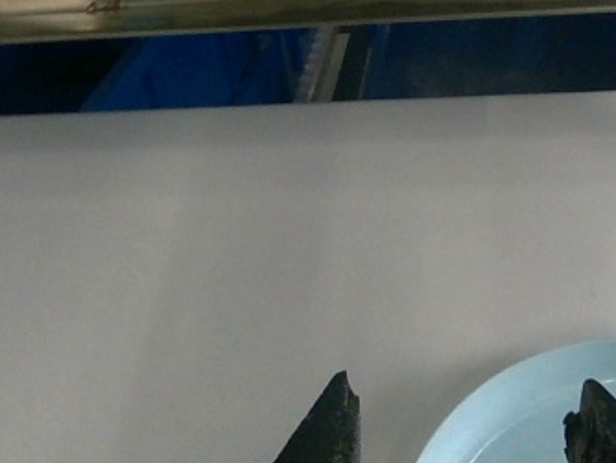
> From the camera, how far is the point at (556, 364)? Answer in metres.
0.291 metres or so.
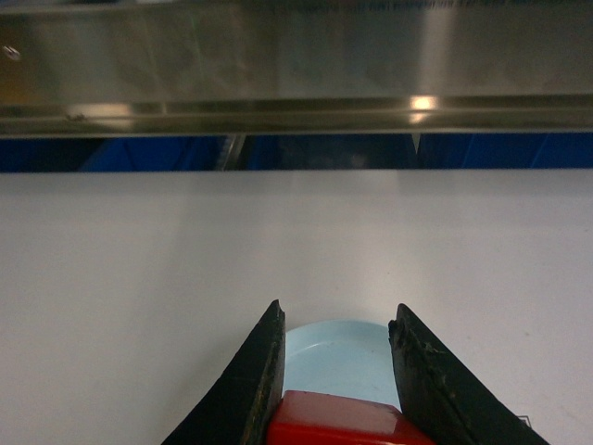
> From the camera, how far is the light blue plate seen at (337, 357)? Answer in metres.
0.274 metres or so.
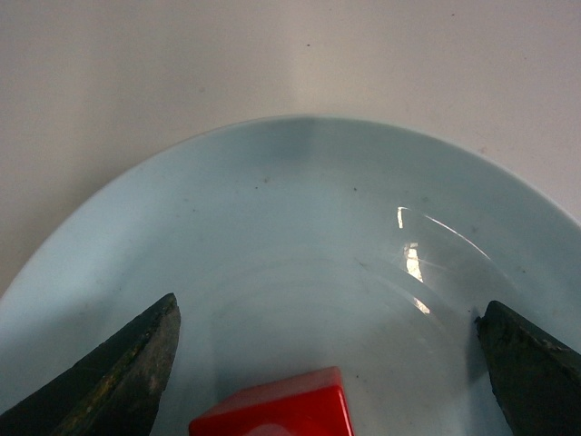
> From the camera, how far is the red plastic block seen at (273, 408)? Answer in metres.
0.078 metres or so.
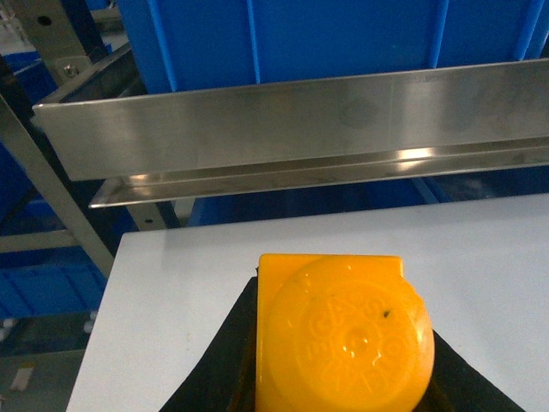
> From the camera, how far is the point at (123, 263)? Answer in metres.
0.383 metres or so.
